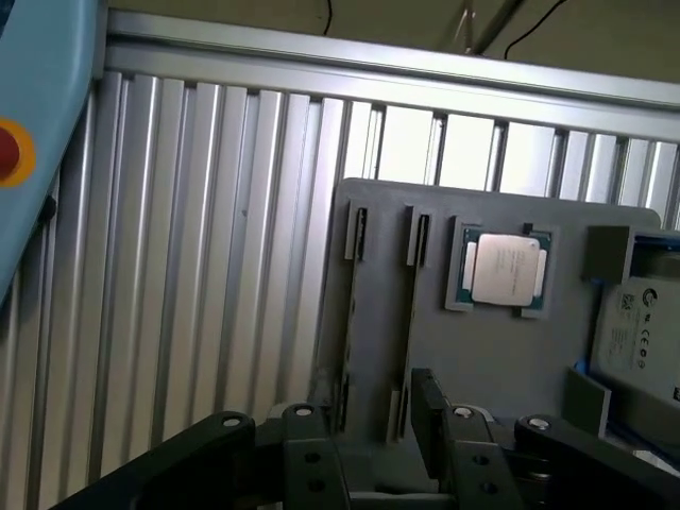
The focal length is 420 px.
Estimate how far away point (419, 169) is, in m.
0.267
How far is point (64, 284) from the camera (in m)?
0.271
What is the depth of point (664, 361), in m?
0.207
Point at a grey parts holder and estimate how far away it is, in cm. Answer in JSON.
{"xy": [502, 360], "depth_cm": 26.8}
